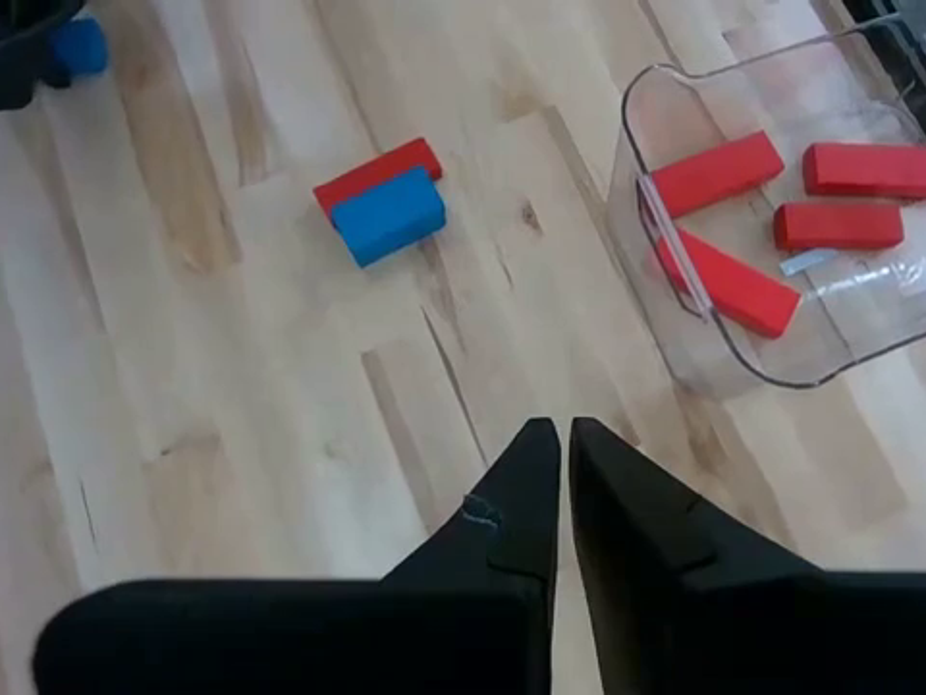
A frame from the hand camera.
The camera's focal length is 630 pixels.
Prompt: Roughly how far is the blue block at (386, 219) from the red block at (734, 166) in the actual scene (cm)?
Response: 21.5 cm

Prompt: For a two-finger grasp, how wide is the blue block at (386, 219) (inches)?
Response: 1.4 in

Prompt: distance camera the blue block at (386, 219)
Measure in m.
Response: 0.358 m

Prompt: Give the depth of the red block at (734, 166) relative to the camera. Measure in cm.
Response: 38.9 cm

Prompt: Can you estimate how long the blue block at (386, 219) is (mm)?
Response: 59 mm

